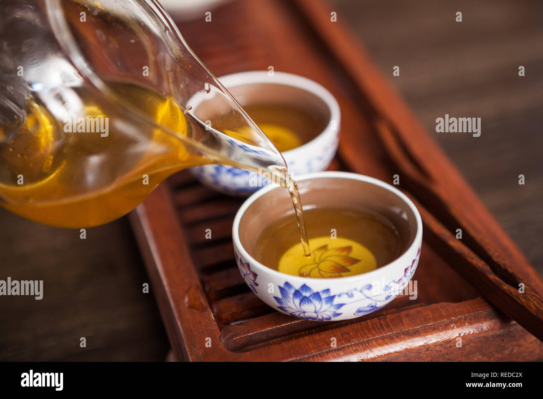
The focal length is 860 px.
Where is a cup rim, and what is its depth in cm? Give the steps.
Position in the image: (338, 175)
Endpoints: (232, 227), (421, 226)
Size in the image = √((421 - 232)² + (227 - 226)²) = 189 px
Physical size ≈ 6.6 cm
Distance from the camera = focal length × physical size / size in the image = 860 × 6.6 / 189 = 30.0 cm
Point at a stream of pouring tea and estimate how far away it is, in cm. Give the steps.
Position in the image: (298, 211)
Endpoints: (285, 167), (308, 256)
Size in the image = √((308 - 285)² + (256 - 167)²) = 92 px
Physical size ≈ 3.2 cm
Distance from the camera = focal length × physical size / size in the image = 860 × 3.2 / 92 = 29.9 cm
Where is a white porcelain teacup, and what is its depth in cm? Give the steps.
Position in the image: (328, 289)
Endpoints: (235, 253), (421, 241)
Size in the image = √((421 - 235)² + (253 - 241)²) = 186 px
Physical size ≈ 6.2 cm
Distance from the camera = focal length × physical size / size in the image = 860 × 6.2 / 186 = 28.7 cm
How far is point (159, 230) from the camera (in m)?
0.35
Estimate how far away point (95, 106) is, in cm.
27.6
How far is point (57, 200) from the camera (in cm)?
28.8
